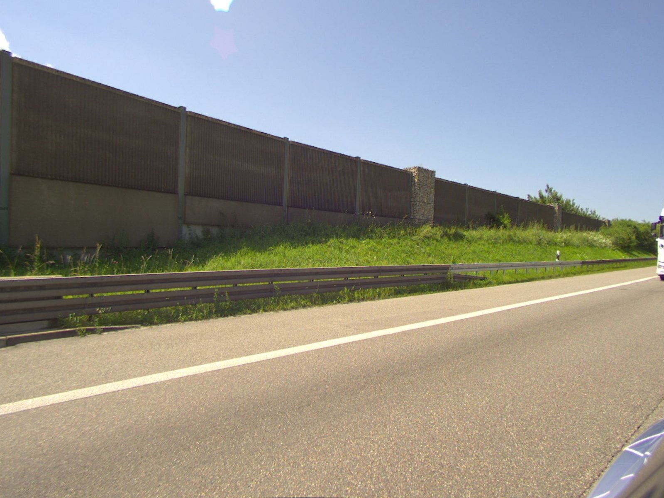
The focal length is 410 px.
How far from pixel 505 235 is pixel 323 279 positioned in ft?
72.8

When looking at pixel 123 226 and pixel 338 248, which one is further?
pixel 338 248

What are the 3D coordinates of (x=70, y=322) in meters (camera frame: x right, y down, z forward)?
(-4.38, 1.18, 6.66)

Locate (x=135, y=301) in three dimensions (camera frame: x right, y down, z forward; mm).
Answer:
(-3712, 948, 7583)

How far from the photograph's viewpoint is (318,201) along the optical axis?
19.0 meters

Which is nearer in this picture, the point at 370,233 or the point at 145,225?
the point at 145,225

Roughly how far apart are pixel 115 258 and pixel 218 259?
9.44 ft

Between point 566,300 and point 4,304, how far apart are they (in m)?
13.1

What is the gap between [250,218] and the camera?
15932 mm

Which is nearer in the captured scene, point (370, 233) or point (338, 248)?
point (338, 248)

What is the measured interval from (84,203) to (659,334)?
13.2 m

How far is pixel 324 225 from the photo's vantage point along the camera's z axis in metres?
18.0

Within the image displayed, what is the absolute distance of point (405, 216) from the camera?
80.5 feet

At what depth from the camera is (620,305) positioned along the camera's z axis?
11054mm

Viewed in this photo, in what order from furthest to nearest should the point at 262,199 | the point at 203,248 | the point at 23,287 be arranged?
the point at 262,199 > the point at 203,248 > the point at 23,287

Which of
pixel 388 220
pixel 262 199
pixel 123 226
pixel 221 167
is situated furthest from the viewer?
pixel 388 220

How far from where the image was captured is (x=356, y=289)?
11.6 metres

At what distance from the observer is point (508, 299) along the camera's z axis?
1192cm

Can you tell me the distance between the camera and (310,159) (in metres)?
18.4

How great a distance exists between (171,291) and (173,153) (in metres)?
6.83

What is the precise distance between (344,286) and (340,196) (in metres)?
9.38

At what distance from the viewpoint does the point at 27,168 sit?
32.2 ft

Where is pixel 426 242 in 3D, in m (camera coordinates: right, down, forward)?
(5.04, -0.31, 22.38)
